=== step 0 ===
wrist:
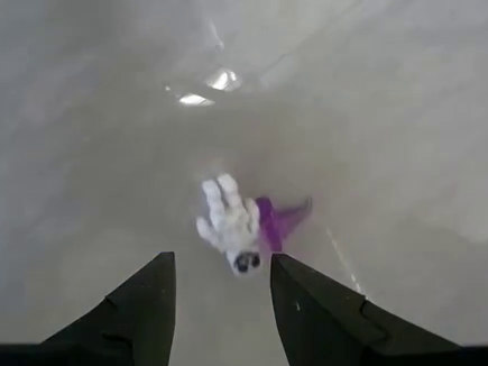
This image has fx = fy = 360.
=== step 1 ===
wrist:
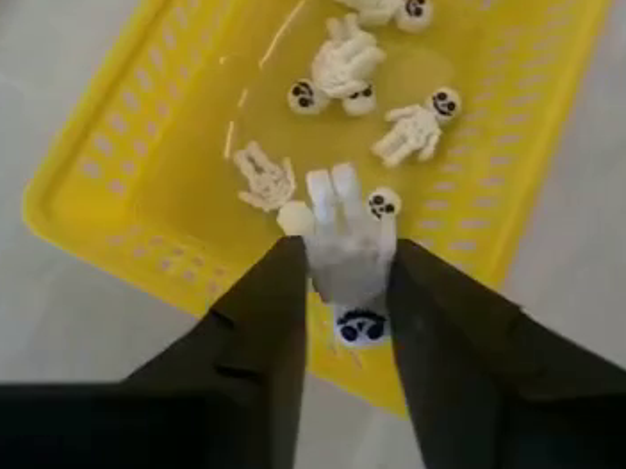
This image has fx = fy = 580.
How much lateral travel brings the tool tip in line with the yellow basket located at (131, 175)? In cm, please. 6.1 cm left, more or less.
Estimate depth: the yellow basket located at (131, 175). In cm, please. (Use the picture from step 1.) That's 17.7 cm.
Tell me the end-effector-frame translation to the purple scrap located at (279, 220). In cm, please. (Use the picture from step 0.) That's 2.1 cm right, 0.6 cm up and 2.3 cm forward.
